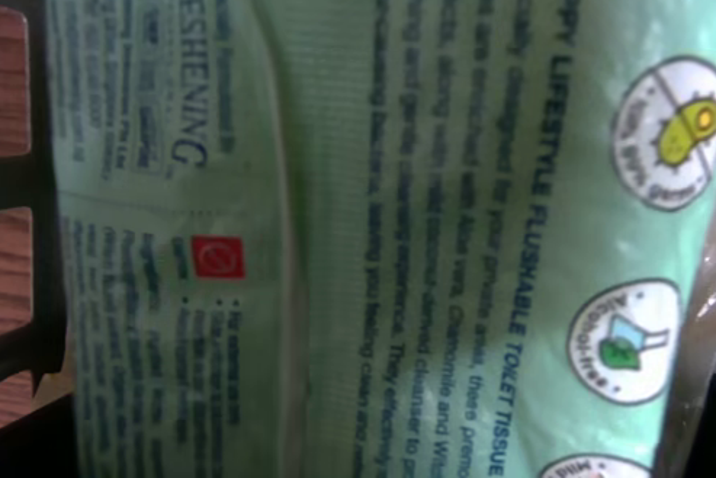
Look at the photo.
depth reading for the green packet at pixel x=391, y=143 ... 0.045 m
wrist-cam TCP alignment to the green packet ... Left: 0.000 m / up: 0.059 m
